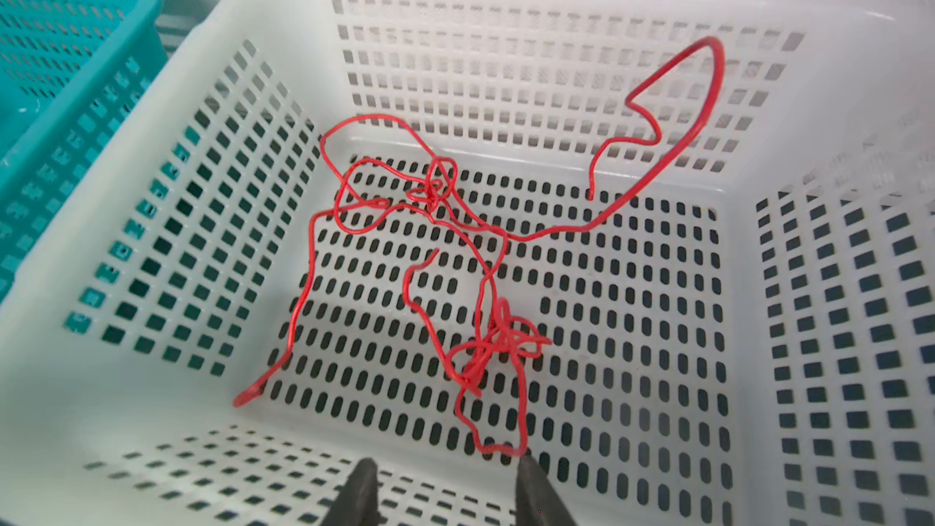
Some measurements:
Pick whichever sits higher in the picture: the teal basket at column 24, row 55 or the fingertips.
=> the teal basket at column 24, row 55
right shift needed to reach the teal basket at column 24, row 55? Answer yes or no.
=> no
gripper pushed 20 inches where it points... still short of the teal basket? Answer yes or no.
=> no
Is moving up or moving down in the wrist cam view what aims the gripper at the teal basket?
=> up
